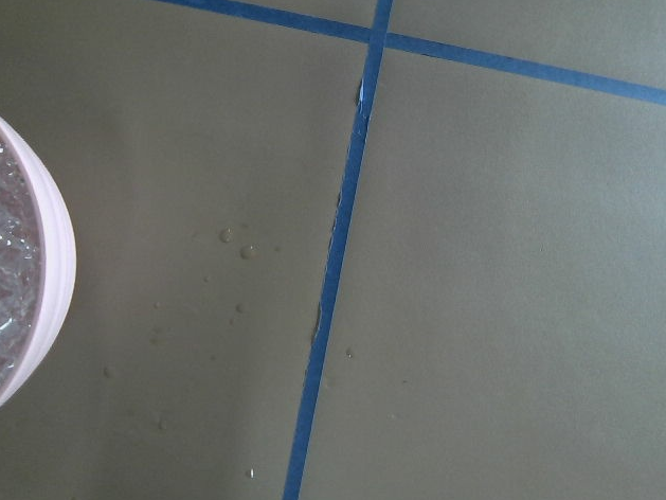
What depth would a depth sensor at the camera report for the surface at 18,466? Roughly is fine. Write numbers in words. Twelve inches.
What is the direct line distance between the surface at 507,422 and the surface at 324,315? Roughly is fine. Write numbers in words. Six inches.
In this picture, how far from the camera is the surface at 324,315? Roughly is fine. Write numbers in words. Thirteen inches.
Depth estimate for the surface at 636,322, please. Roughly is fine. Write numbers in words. Thirteen inches.
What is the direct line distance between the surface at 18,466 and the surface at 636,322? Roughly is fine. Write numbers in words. Sixteen inches.
